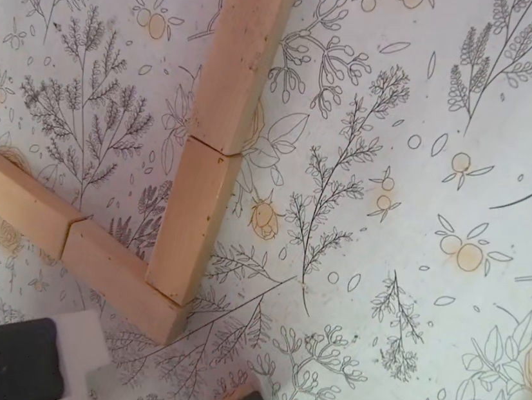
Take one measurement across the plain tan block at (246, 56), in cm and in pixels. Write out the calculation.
Actual size ≈ 3.2 cm
Edges: (211, 45), (271, 64)
Size in the image = √((271 - 211)² + (64 - 45)²) = 63 px
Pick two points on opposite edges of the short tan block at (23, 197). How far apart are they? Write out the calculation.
Actual size ≈ 3.3 cm
Edges: (7, 220), (36, 180)
Size in the image = √((36 - 7)² + (220 - 180)²) = 49 px
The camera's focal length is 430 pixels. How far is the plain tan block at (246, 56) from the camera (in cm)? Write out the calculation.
Distance = focal length · actual size / size in the image = 430 · 3.2 / 63 = 21.8 cm
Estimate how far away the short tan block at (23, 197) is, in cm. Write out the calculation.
Distance = focal length · actual size / size in the image = 430 · 3.3 / 49 = 29.0 cm
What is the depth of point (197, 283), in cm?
25.9
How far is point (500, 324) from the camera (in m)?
0.21
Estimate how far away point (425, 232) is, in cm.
21.3
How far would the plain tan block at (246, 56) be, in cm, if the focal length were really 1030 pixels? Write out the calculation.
Distance = focal length · actual size / size in the image = 1030 · 3.2 / 63 = 52.3 cm
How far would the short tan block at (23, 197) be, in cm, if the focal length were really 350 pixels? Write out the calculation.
Distance = focal length · actual size / size in the image = 350 · 3.3 / 49 = 23.6 cm
